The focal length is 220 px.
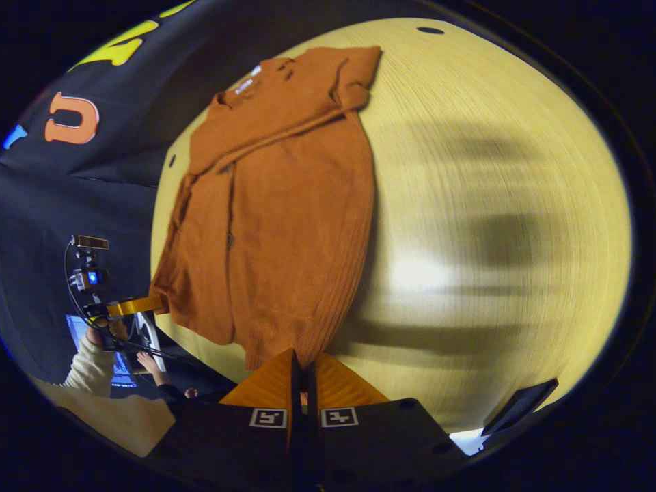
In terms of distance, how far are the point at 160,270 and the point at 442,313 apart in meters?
0.55

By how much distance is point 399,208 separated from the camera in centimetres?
17.5

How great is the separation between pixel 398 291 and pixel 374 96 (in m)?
0.24

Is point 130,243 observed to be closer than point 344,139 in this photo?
No

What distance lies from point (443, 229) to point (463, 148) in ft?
0.28

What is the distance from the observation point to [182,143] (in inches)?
21.32

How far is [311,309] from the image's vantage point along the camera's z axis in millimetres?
201

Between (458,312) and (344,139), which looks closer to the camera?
(458,312)

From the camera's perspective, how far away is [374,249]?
0.18 metres

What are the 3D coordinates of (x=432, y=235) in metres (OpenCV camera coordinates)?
(0.083, -0.010, 0.158)

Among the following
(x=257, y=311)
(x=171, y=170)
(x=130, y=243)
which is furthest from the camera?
(x=130, y=243)

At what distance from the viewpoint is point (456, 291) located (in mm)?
143

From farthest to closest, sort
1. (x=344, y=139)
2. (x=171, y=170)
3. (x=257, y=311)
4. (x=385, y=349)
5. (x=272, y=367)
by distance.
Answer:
(x=171, y=170) > (x=257, y=311) > (x=344, y=139) > (x=385, y=349) > (x=272, y=367)

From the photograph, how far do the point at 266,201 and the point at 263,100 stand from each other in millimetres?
228

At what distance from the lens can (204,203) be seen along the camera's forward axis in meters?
0.34

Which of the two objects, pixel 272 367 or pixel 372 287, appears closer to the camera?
pixel 272 367

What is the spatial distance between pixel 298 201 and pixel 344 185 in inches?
2.12

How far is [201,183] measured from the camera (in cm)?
36.0

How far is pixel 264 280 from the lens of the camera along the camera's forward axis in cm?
23.9

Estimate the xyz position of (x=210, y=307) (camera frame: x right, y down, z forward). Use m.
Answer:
(-0.188, 0.113, 0.303)

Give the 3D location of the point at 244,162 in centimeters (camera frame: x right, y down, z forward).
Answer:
(-11.3, -13.4, 27.2)

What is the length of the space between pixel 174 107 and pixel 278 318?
712 millimetres

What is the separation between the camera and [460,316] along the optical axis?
0.14 metres
